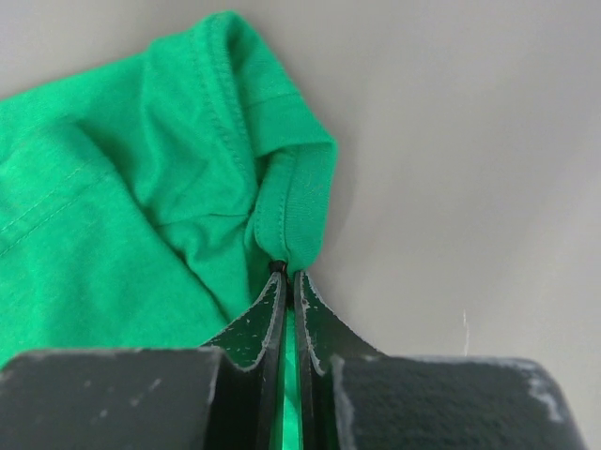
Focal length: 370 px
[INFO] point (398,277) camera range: 6.4 inches
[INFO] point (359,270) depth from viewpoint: 6.3 inches
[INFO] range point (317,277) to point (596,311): 5.8 inches
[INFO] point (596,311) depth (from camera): 7.3 inches
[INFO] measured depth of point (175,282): 5.7 inches
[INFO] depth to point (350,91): 5.6 inches
